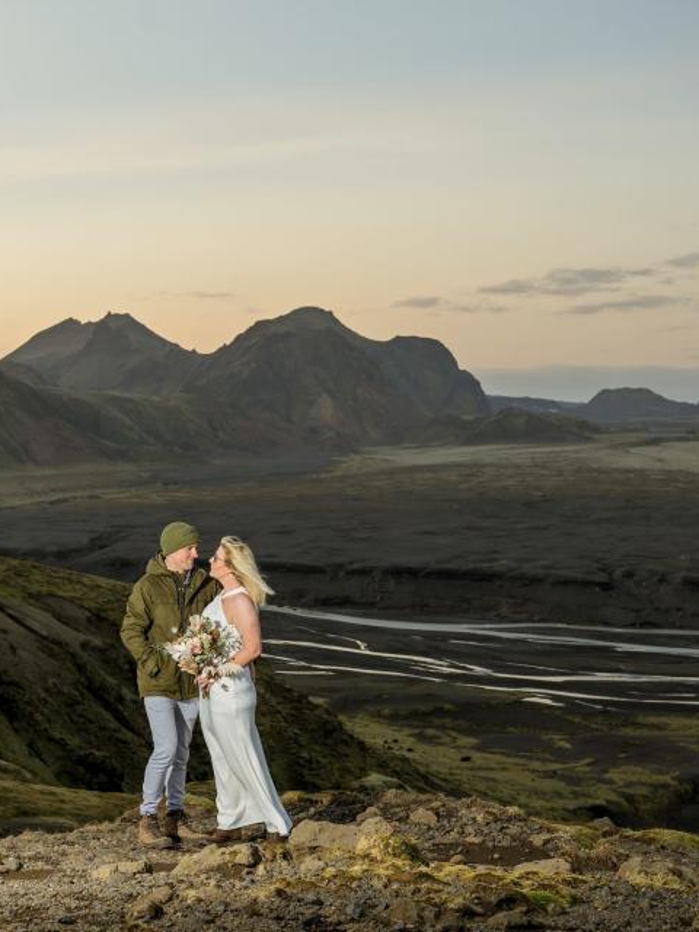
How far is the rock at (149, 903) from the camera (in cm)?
1089.8
